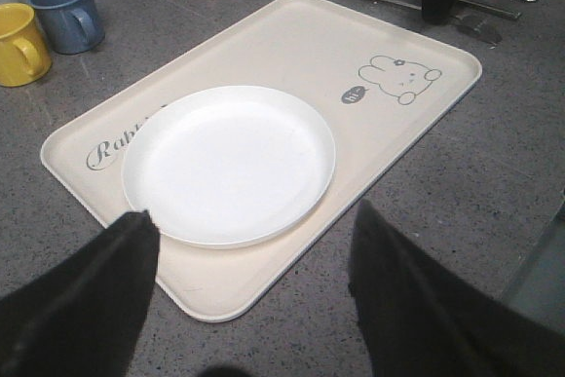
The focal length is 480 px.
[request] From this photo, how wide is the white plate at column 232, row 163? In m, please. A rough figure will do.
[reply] 0.18 meters, roughly.
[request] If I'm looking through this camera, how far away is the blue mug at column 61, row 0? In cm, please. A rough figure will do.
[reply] Close to 58 centimeters.
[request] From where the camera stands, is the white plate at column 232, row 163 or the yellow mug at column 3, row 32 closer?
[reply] It looks like the white plate is nearer.
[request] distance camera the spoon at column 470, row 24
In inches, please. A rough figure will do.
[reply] It's roughly 22 inches from the lens.
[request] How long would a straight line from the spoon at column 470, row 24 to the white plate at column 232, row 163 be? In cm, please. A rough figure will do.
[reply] It's about 33 centimeters.
